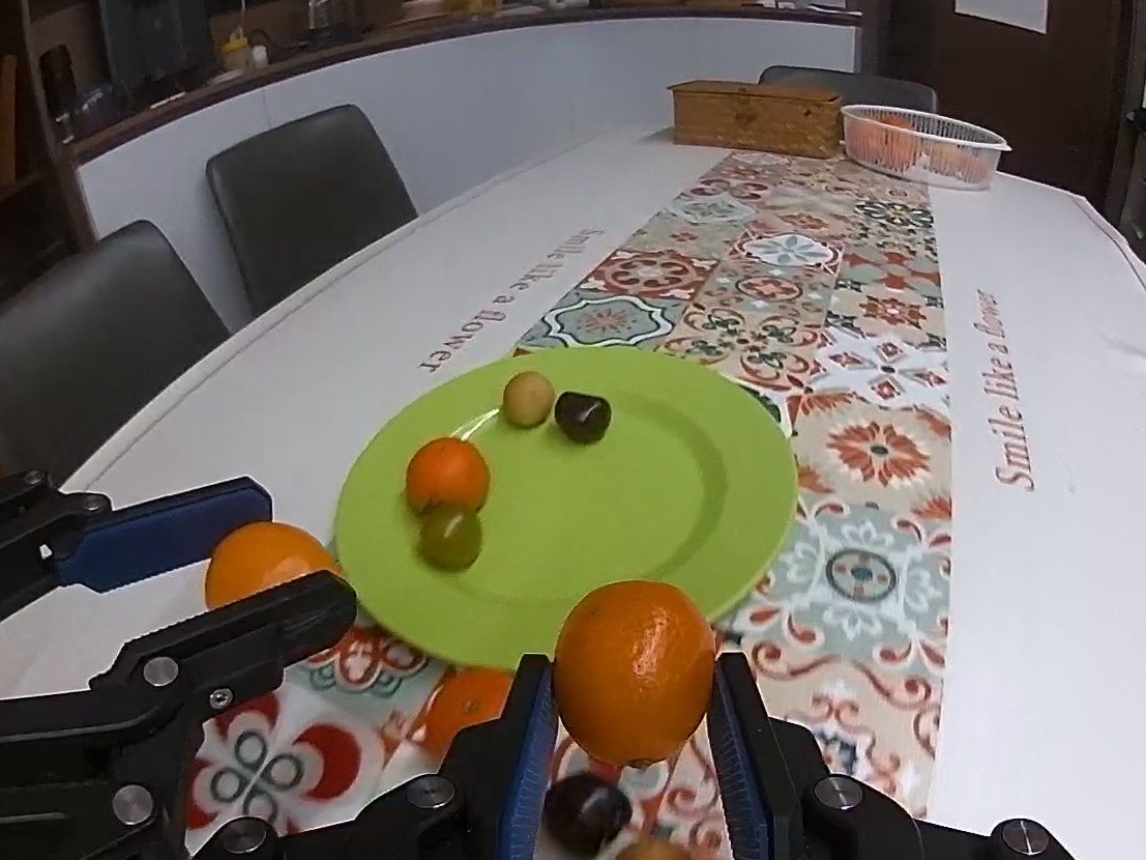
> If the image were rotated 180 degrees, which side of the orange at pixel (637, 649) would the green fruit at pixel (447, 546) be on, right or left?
right
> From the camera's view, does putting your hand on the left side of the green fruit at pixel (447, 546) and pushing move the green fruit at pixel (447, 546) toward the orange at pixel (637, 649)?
yes
